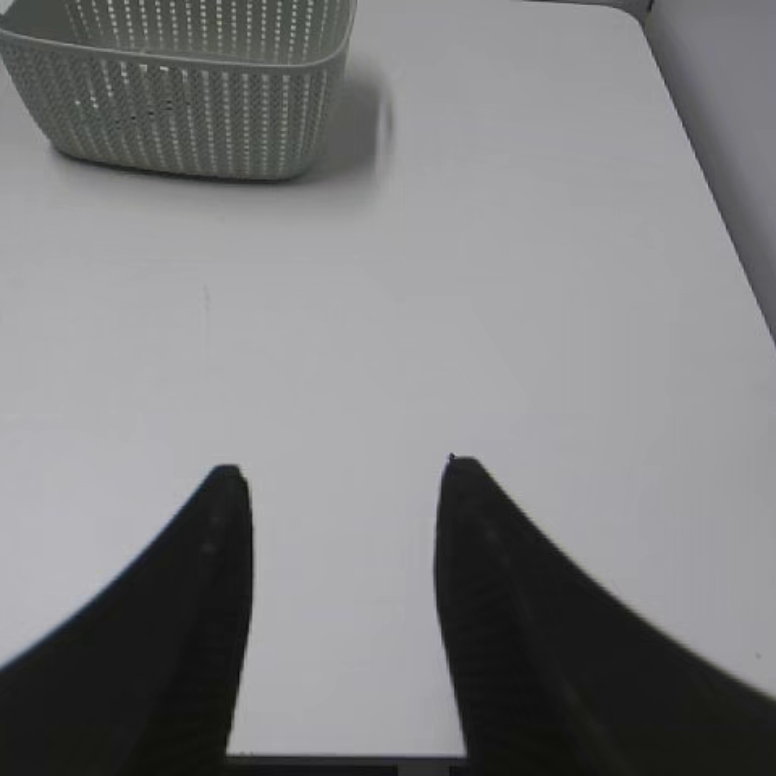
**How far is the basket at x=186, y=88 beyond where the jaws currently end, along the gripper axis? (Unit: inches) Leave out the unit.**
14.4

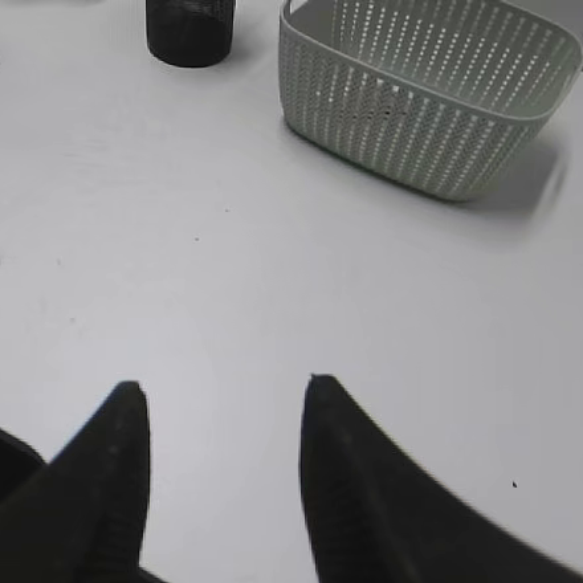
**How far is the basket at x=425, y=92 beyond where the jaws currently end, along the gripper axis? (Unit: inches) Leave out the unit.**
13.3

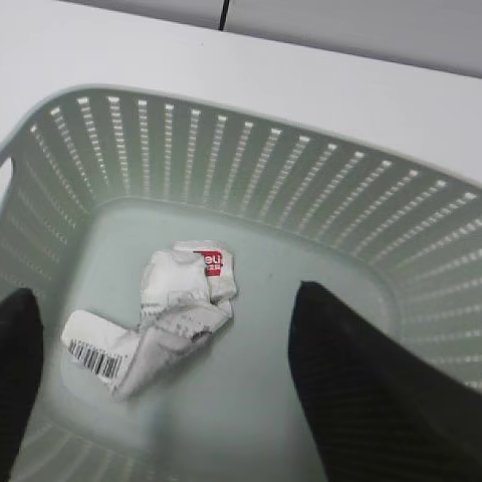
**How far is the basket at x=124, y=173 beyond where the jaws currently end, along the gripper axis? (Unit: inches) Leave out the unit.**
4.5

